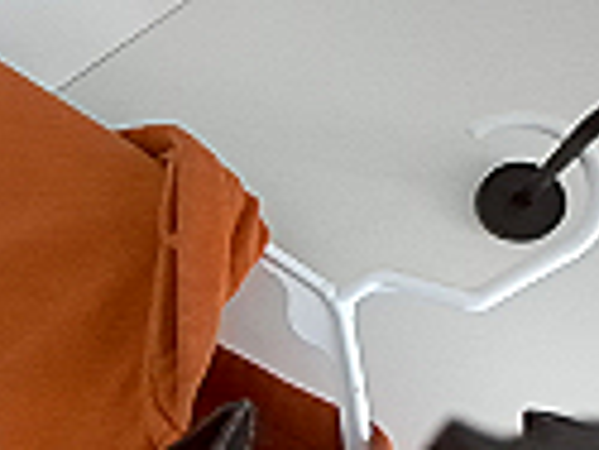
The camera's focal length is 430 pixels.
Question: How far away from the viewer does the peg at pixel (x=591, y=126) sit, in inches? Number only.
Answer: 6.5

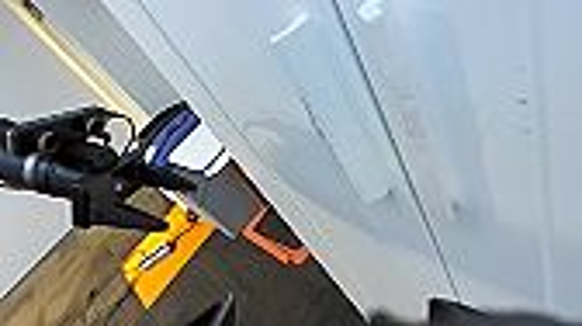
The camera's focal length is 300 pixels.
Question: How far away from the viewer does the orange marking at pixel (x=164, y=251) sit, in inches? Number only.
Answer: 72.5

